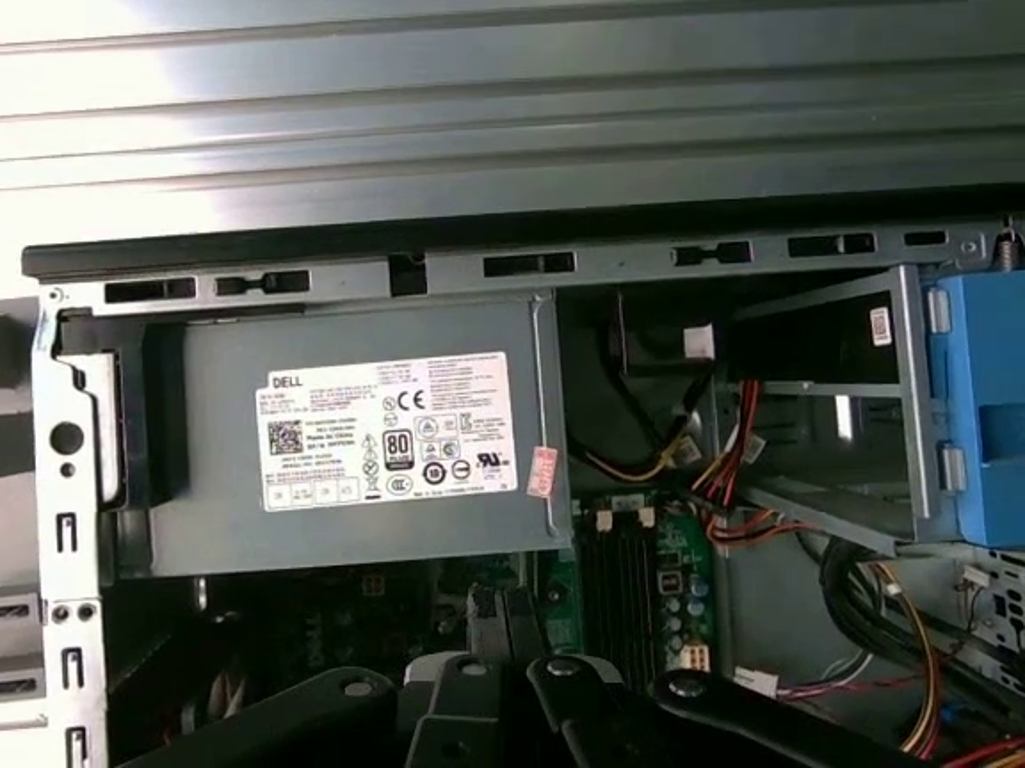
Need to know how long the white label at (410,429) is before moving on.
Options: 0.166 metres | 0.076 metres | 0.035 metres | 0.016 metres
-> 0.076 metres
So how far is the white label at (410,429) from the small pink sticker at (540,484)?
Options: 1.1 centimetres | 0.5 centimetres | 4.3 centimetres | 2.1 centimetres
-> 4.3 centimetres
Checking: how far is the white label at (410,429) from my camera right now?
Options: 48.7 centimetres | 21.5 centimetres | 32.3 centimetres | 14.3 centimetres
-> 21.5 centimetres
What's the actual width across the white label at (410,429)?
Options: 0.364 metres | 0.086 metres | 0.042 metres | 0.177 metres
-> 0.042 metres
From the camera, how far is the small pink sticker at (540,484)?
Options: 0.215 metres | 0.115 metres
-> 0.215 metres
